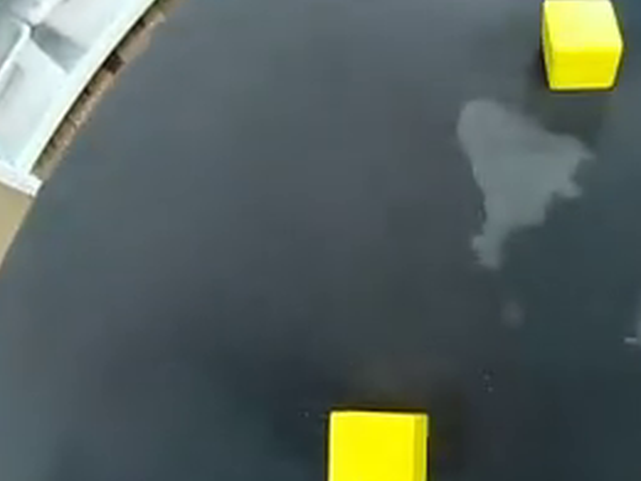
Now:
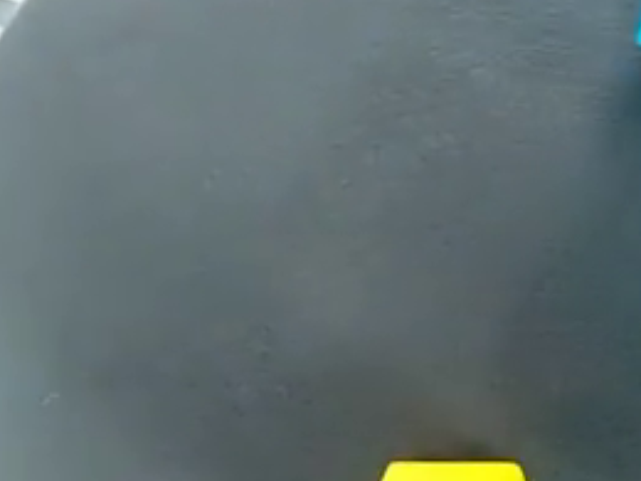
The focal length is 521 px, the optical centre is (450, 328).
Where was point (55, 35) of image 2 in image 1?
out of view
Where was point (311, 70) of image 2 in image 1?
out of view
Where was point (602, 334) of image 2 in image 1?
[629, 0]
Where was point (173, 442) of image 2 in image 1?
[420, 55]
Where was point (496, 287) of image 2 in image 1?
out of view
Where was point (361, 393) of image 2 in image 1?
[528, 21]
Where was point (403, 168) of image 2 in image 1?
out of view
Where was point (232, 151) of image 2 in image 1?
out of view
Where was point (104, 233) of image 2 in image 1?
out of view
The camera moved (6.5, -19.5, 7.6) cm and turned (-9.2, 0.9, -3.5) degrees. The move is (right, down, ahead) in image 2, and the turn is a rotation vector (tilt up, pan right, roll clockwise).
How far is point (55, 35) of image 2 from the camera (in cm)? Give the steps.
Same point in image 1: out of view, so can't triangulate
Depth ≈ 12.5 cm
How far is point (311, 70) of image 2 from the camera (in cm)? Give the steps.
Same point in image 1: out of view, so can't triangulate
Depth ≈ 11.6 cm
